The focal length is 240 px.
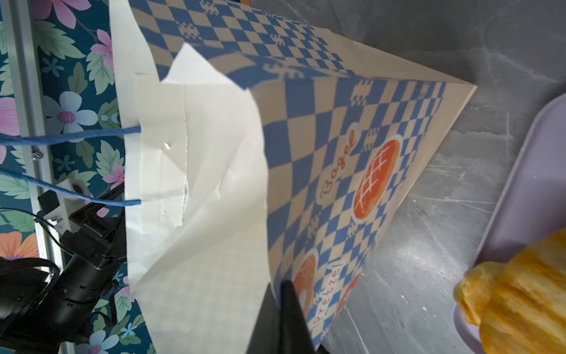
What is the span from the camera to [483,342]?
0.21 m

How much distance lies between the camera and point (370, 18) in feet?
1.04

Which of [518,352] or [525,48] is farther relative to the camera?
[525,48]

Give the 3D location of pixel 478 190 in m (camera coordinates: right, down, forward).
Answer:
(0.211, 0.013, 0.259)

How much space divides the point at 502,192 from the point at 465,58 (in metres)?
0.14

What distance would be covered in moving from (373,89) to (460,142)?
0.24 m

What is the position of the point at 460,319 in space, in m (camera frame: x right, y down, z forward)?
(0.206, 0.154, 0.288)

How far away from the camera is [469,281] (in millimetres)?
248

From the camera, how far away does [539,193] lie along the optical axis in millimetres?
224

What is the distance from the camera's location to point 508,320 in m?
0.20

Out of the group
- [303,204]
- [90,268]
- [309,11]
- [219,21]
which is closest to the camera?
[303,204]

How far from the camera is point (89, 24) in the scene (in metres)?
0.40

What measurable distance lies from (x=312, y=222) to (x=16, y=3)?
0.53 metres

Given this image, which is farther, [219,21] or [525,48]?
[525,48]

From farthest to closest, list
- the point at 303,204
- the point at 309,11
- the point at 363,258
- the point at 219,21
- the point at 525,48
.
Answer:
the point at 309,11 > the point at 525,48 > the point at 363,258 > the point at 219,21 > the point at 303,204

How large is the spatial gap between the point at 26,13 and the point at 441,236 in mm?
648

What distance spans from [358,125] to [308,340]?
0.07m

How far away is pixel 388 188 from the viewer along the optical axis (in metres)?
0.17

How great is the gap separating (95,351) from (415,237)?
2.410 feet

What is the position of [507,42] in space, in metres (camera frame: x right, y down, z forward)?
(0.219, -0.123, 0.224)

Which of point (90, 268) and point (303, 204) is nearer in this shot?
point (303, 204)

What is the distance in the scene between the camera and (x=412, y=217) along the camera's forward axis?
12.38 inches

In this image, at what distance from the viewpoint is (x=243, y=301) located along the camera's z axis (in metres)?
0.16
